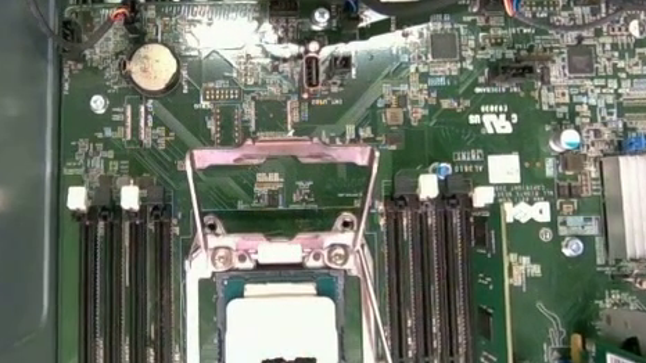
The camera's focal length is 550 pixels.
[request] Would nudging the coin battery located at (149, 67) leftward in the camera's view give it more room from the cpu?
[reply] Yes.
[request] Would it be wrong to say the socket is in the left half of the picture?
[reply] No.
[request] If a scanner swept across the photo starting from its left edge, which would it reach first, the coin battery located at (149, 67) or the cpu?
[reply] The coin battery.
[request] If you faced the camera, which of your ears, right or left, would be nearer to the socket?
[reply] Right.
[request] If you slide a card upward over the picture from the bottom, which of the coin battery located at (149, 67) or the socket disappears sooner?
[reply] The socket.
